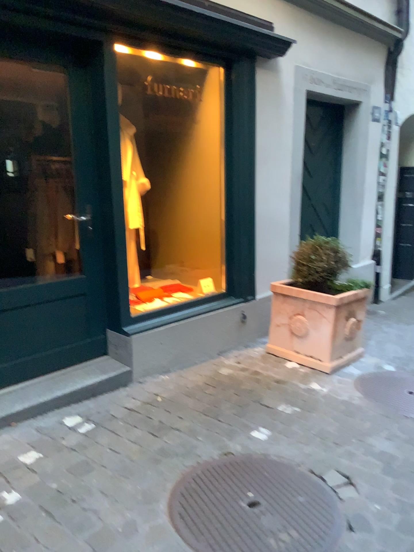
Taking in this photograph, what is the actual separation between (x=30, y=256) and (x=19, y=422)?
79.7 inches

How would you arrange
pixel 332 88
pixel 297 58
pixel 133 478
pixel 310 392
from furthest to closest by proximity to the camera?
pixel 332 88
pixel 297 58
pixel 310 392
pixel 133 478

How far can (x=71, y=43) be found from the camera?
8.34 ft

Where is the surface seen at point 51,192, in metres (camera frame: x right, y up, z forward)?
(-1.30, 0.66, 3.84)

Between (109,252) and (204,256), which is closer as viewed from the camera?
(109,252)

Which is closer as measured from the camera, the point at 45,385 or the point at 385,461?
the point at 385,461

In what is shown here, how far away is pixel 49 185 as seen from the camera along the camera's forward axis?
12.6ft

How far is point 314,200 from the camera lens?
15.4ft

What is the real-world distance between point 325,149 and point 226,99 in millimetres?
1686

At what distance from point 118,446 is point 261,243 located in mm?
2011

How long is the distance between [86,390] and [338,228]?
3.31 m

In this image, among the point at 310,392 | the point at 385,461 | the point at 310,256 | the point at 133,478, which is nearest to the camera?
the point at 133,478

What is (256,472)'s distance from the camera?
2082 mm

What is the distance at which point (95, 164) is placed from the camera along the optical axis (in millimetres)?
2875

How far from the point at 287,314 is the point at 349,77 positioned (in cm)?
249

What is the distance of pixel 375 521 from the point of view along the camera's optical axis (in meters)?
1.78

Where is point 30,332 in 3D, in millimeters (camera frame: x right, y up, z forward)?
(-1039, -367, 2695)

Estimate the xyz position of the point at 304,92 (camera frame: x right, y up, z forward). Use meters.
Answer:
(0.85, 1.55, 3.98)

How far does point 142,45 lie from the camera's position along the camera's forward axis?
2.78 meters

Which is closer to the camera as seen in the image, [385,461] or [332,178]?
[385,461]

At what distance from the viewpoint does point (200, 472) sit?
81.3 inches

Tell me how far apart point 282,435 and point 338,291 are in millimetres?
1259

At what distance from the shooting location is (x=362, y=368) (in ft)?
11.0
